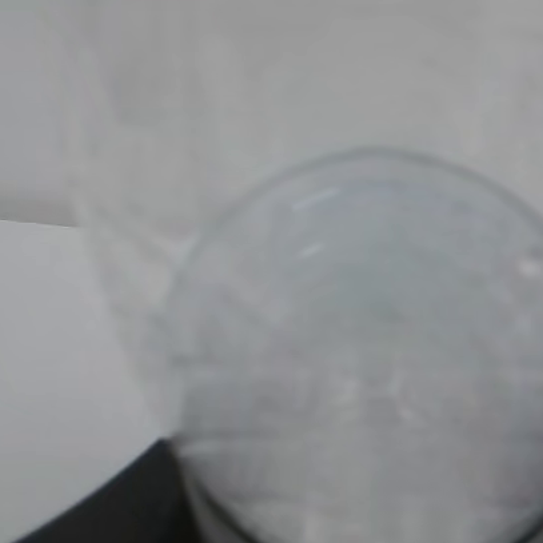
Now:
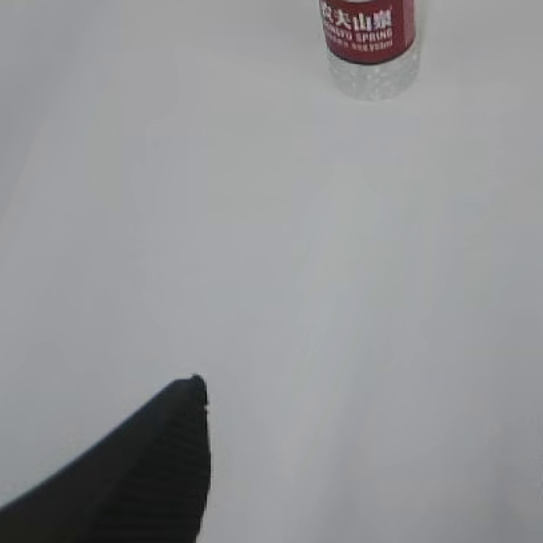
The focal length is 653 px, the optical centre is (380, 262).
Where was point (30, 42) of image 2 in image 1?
out of view
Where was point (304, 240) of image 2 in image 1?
out of view
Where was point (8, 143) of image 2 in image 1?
out of view
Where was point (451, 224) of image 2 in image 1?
out of view
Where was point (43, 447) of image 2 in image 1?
out of view
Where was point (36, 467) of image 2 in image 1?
out of view
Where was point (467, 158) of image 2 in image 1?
out of view
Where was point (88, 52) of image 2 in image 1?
out of view
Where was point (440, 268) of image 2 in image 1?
out of view
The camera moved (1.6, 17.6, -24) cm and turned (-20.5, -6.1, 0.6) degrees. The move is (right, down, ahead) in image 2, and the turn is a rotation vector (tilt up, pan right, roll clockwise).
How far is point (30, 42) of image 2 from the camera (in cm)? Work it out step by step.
In image 1: out of view, so can't triangulate
Depth ≈ 51.5 cm
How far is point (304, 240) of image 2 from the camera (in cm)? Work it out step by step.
In image 1: out of view, so can't triangulate
Depth ≈ 40.2 cm
